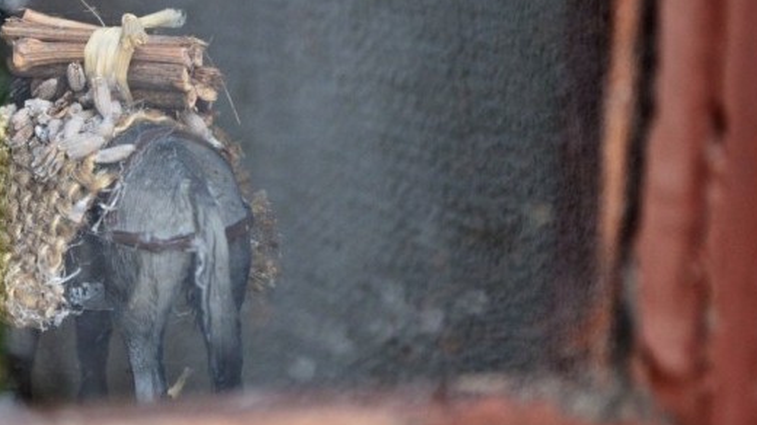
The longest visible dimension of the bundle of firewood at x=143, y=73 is 57mm.
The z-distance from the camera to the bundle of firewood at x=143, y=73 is 571mm.
